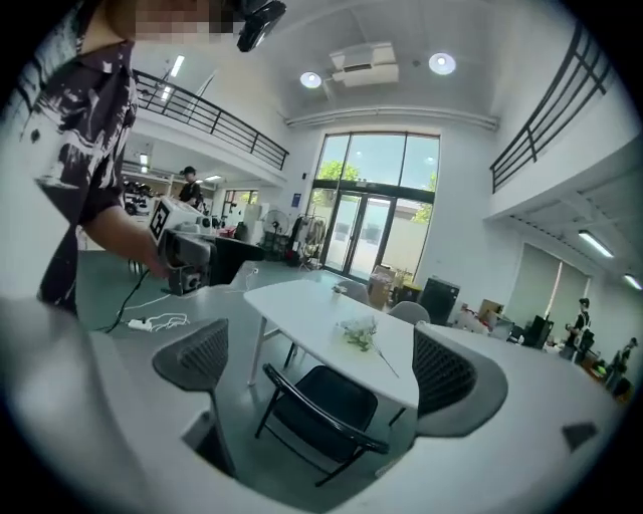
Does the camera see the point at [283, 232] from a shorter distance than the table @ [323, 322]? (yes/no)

no

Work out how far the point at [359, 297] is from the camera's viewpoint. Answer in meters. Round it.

1.26 meters

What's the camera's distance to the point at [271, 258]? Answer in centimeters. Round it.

461 centimeters

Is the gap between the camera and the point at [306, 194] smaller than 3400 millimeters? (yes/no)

no

